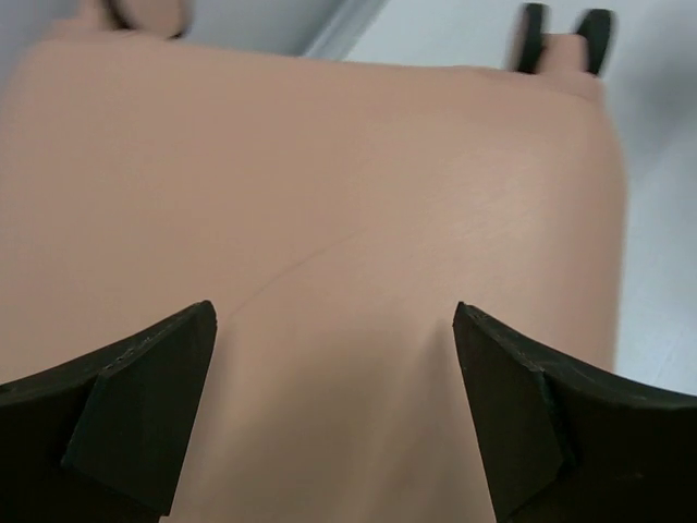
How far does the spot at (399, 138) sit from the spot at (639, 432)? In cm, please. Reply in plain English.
Roughly 16.7 centimeters in a straight line.
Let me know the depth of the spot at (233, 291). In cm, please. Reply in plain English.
18.4 centimeters or so.
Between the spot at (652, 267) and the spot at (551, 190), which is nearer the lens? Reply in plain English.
Looks like the spot at (551, 190).
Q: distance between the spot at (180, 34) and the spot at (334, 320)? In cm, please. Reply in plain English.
The distance is about 31.3 centimeters.
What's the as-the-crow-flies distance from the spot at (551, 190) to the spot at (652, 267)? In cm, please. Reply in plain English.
Somewhere around 28.9 centimeters.
